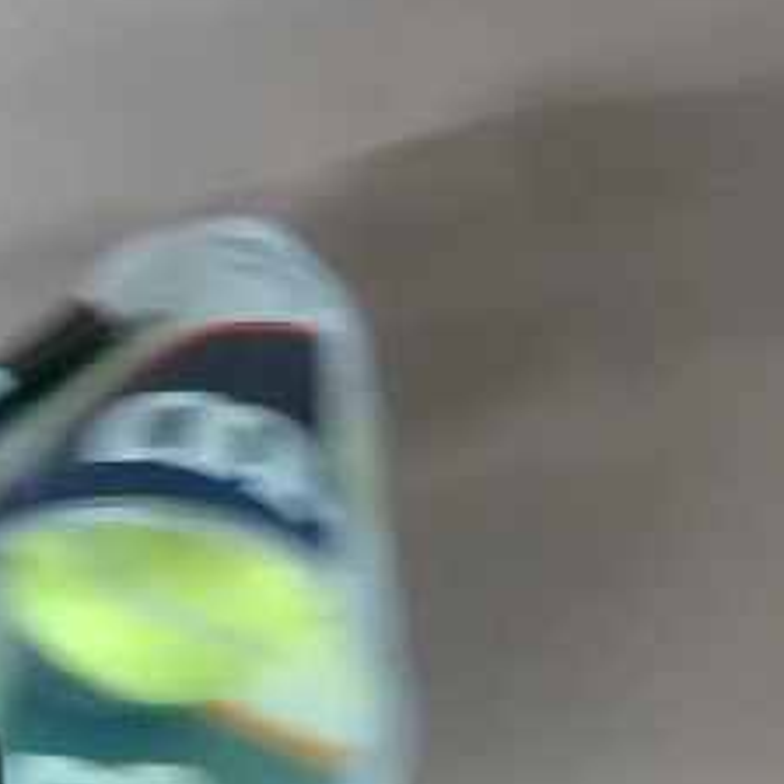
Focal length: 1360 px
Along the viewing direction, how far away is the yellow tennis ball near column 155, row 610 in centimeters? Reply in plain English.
Along the camera's viewing axis, the yellow tennis ball near column 155, row 610 is 23.7 centimetres out.
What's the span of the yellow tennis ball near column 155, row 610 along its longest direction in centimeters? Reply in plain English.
End to end, the yellow tennis ball near column 155, row 610 spans about 5.8 centimetres.
